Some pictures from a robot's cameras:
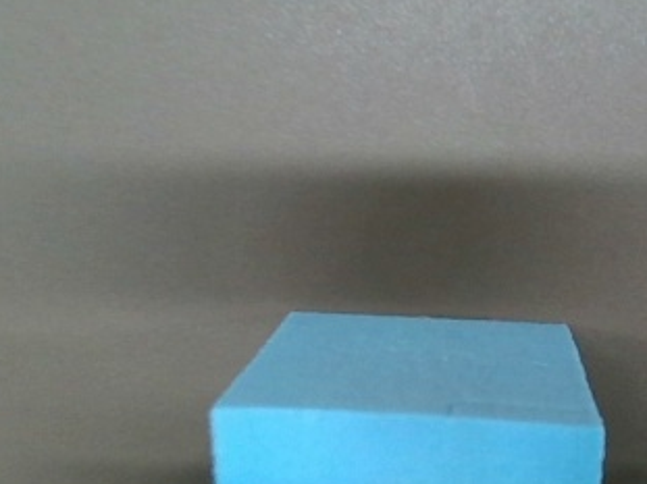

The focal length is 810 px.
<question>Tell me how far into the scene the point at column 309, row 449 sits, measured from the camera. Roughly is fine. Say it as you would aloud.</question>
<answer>Thirteen centimetres</answer>
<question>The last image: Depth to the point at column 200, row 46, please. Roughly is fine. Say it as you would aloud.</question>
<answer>Seventeen centimetres</answer>
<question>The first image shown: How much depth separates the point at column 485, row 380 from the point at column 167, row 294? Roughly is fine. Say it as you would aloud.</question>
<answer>Four centimetres</answer>
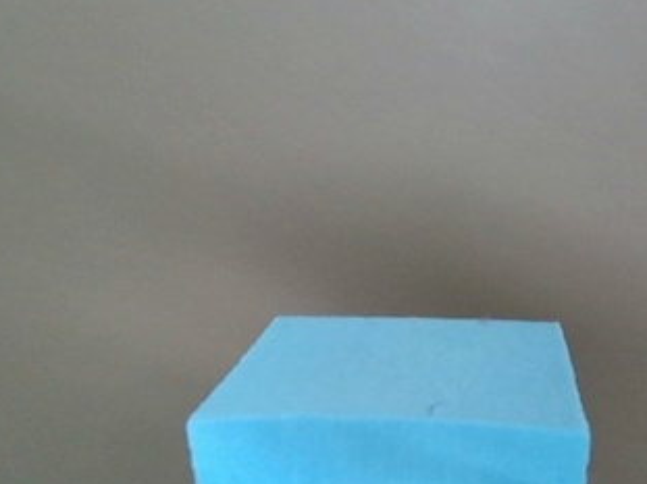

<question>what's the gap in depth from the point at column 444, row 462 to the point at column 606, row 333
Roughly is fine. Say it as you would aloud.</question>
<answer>Nineteen centimetres</answer>
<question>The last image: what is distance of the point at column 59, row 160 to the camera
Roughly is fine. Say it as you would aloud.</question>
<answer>Thirty-four centimetres</answer>
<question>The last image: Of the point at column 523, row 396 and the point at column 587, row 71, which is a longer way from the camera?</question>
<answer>The point at column 587, row 71</answer>
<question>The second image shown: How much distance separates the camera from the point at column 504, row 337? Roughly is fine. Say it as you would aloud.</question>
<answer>Sixteen centimetres</answer>
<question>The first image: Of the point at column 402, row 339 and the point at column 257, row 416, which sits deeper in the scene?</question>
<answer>The point at column 402, row 339</answer>
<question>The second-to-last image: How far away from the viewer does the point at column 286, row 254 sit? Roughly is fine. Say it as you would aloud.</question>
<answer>Seventeen centimetres</answer>
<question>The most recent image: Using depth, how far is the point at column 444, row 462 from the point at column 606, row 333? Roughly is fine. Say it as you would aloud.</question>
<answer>Twenty-one centimetres</answer>
